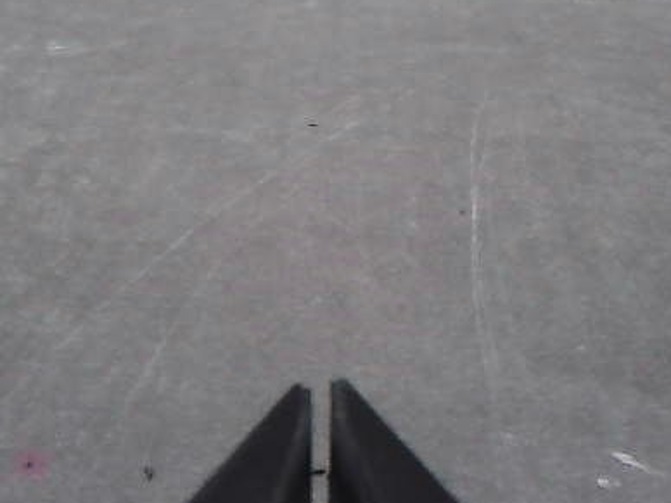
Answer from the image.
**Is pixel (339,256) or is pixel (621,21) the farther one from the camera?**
pixel (621,21)

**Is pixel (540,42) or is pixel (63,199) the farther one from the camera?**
pixel (540,42)

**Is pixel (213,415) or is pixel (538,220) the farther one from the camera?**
pixel (538,220)

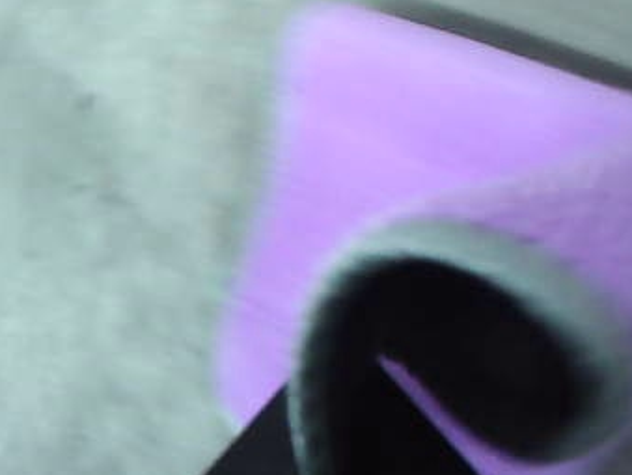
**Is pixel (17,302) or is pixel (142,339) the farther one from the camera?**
pixel (17,302)

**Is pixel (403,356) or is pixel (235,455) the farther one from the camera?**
pixel (403,356)

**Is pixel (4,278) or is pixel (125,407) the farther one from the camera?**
pixel (4,278)

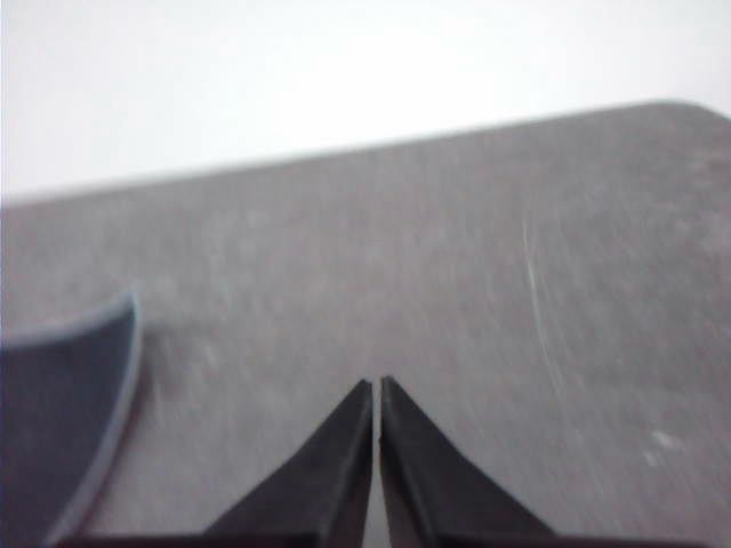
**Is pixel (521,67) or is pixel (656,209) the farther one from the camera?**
pixel (521,67)

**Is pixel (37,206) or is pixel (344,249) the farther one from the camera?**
pixel (37,206)

